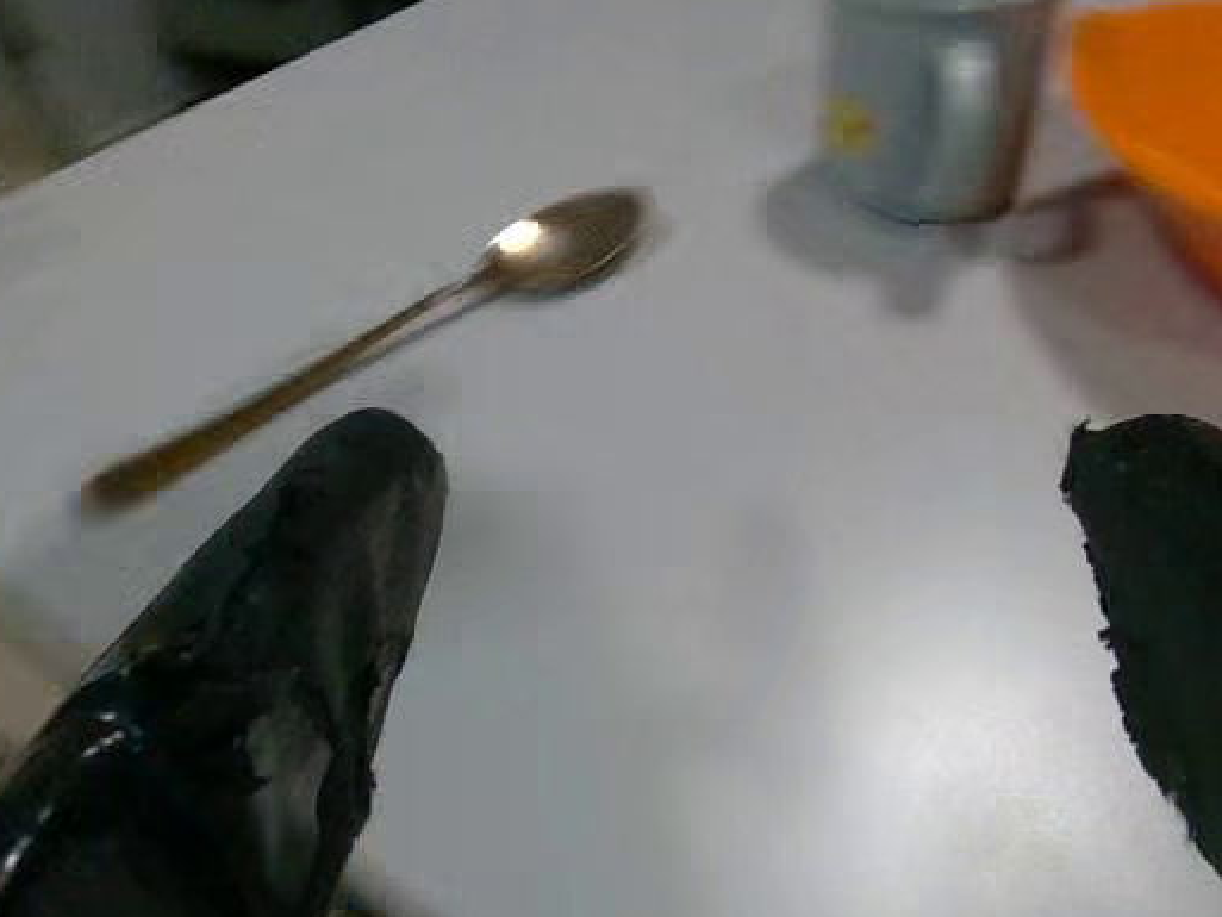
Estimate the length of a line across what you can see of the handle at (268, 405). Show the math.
Actual span ≈ 12.8 cm
Endpoints: (90, 501), (493, 284)
Span in pixels = √((493 - 90)² + (501 - 284)²) = 458 px
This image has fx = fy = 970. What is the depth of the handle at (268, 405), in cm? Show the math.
Distance = focal length × actual span / span in pixels = 970 × 12.8 / 458 = 27.1 cm
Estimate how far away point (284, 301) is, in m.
0.316
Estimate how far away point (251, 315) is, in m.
0.310
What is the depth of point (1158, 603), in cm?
8.4
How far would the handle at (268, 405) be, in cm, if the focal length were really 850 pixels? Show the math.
Distance = focal length × actual span / span in pixels = 850 × 12.8 / 458 = 23.8 cm
